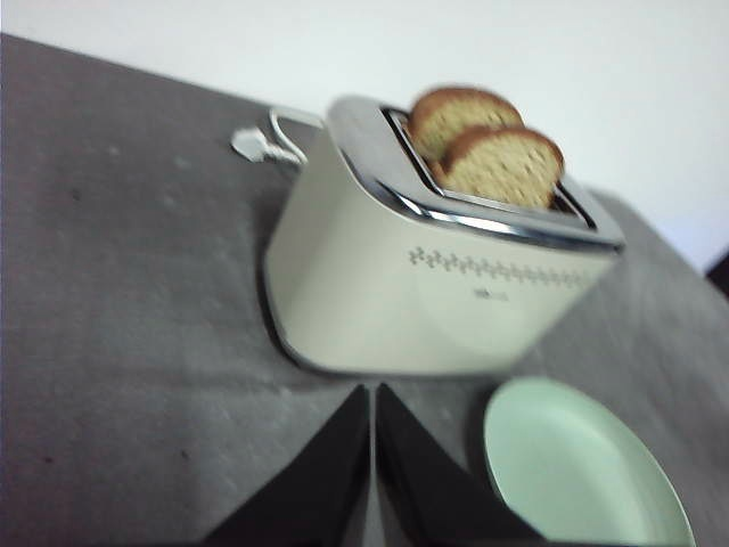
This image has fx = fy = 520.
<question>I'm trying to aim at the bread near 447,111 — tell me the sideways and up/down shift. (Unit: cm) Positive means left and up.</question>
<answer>(-5.4, +5.0)</answer>
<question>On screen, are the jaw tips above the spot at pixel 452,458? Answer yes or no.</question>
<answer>Yes.</answer>
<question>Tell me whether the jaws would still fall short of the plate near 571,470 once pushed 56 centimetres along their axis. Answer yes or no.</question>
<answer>No.</answer>
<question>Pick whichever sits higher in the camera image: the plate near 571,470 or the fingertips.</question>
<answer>The fingertips.</answer>
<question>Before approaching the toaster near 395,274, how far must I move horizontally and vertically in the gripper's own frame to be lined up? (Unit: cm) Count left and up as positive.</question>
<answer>(-1.4, -4.8)</answer>
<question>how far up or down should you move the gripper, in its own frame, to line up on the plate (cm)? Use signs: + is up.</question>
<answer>-25.8</answer>
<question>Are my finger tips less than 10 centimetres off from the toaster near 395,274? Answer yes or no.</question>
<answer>No.</answer>
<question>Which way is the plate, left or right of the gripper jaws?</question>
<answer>right</answer>
